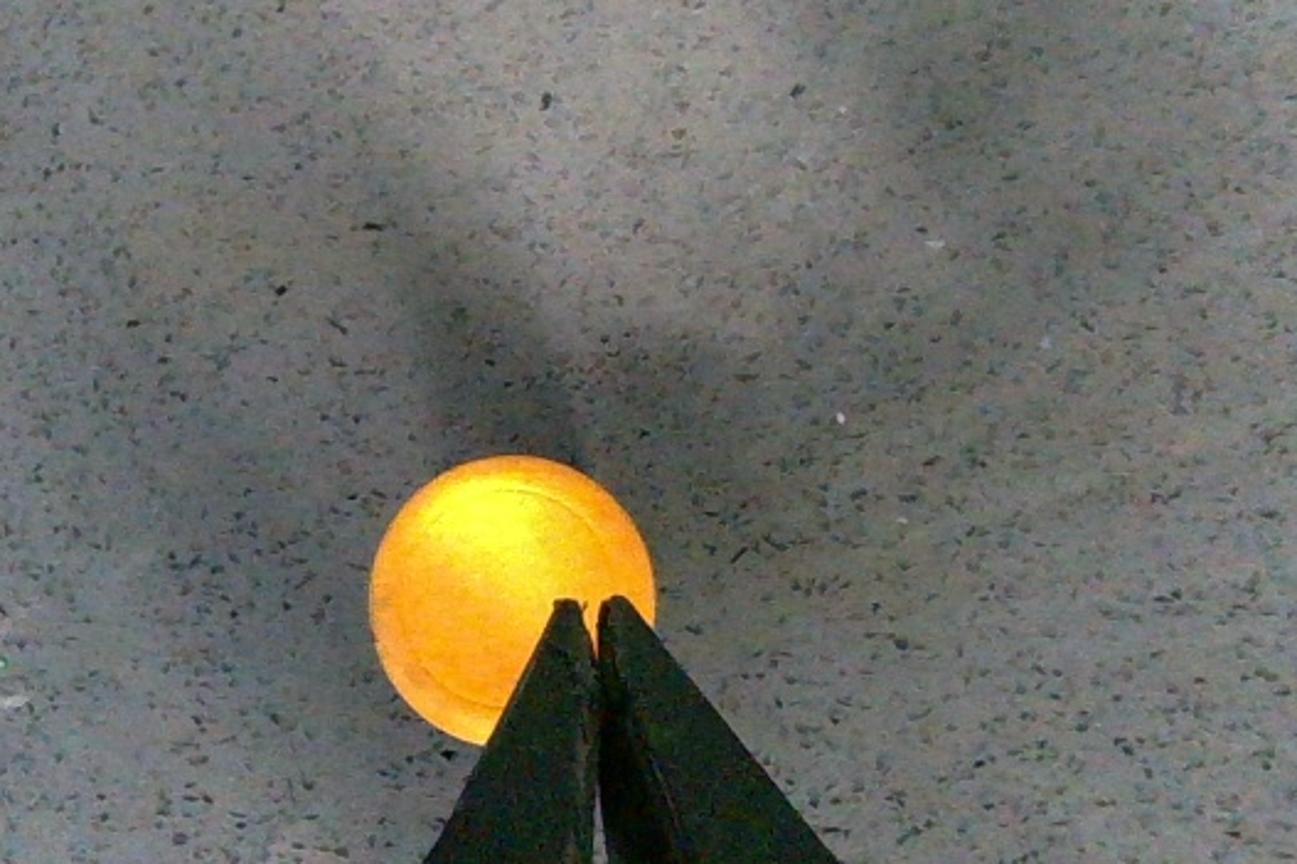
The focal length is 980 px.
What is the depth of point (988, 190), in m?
0.210
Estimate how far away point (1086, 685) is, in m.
0.186
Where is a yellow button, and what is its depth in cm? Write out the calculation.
Position in the image: (505, 537)
Edges: (384, 663), (613, 501)
Size in the image = sqrt((613 - 384)^2 + (663 - 501)^2) = 281 px
Actual size ≈ 3.7 cm
Depth = focal length * actual size / size in the image = 980 * 3.7 / 281 = 12.9 cm
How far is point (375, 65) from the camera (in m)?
0.230
